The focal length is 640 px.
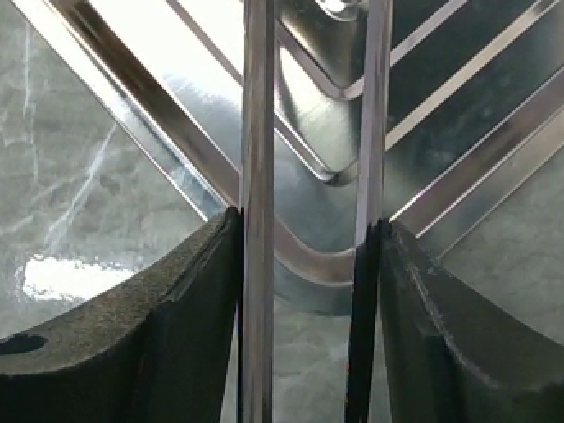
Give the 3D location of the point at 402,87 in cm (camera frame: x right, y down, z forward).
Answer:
(4.6, -4.7, 23.8)

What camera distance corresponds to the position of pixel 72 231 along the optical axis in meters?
0.247

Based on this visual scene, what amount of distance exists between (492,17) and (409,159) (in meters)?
0.064

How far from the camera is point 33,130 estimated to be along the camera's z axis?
0.243m

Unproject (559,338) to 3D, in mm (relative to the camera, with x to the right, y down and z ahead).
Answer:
(108, 50, 246)

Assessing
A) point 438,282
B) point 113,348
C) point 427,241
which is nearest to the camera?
point 113,348

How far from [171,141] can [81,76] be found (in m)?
0.040

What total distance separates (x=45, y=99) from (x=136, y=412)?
0.622 ft

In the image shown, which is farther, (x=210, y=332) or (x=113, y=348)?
(x=210, y=332)

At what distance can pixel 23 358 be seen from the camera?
0.072 meters

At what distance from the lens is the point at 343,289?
0.239 metres

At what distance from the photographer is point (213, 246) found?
0.404 feet

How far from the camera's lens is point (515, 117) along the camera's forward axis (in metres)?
0.236

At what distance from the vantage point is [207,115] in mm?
241

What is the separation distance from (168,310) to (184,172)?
145 mm

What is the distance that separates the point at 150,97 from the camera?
0.780ft

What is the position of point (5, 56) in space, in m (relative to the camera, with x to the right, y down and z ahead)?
(-0.102, -0.058, 0.241)

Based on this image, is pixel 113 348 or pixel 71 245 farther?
pixel 71 245

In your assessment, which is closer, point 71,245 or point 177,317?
point 177,317

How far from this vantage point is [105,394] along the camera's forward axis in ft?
0.224

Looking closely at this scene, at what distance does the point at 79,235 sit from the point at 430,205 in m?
0.131

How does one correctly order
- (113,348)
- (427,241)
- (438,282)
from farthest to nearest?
(427,241) → (438,282) → (113,348)

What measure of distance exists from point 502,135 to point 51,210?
0.171 meters
